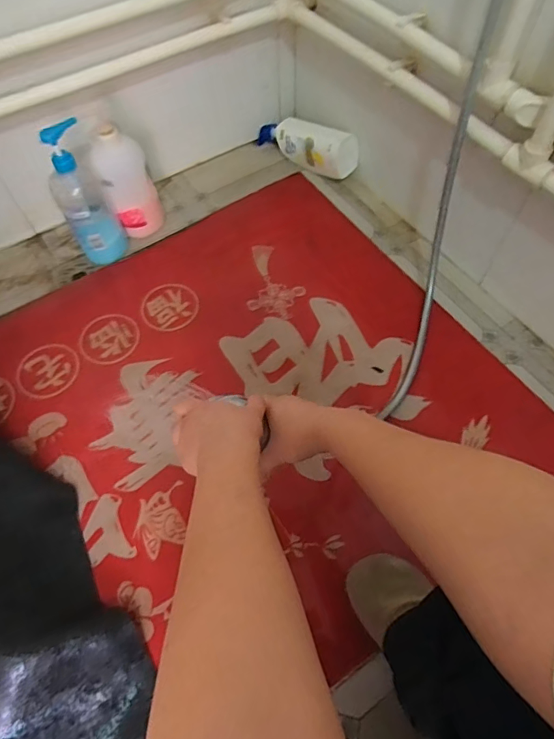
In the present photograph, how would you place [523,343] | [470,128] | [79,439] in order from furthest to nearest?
1. [523,343]
2. [79,439]
3. [470,128]

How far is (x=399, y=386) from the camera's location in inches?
30.84

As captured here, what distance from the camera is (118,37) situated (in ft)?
2.67

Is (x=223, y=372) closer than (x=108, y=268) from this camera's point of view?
Yes

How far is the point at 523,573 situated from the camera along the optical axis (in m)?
0.20

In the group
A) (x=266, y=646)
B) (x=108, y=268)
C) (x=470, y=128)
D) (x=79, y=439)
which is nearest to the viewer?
(x=266, y=646)

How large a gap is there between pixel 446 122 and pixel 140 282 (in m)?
0.60

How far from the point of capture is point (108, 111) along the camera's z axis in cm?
89.0

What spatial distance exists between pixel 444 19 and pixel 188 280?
586 millimetres

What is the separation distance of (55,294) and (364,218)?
654 mm

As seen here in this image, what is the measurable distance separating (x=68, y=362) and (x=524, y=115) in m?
0.79

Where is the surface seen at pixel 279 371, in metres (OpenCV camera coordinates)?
(0.004, 0.003, 0.809)

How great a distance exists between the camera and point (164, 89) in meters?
0.91

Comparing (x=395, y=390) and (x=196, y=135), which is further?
(x=196, y=135)

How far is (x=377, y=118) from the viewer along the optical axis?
0.91m

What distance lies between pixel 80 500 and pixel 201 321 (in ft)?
1.20

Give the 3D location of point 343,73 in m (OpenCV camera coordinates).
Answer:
(0.131, -0.579, 0.912)

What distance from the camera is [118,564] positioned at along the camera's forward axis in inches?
25.72

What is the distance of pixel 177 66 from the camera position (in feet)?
2.92

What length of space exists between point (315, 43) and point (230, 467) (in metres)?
0.97

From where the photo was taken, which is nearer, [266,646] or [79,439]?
[266,646]

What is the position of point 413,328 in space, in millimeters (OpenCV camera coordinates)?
(246, -75, 841)

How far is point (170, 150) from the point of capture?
101.1cm
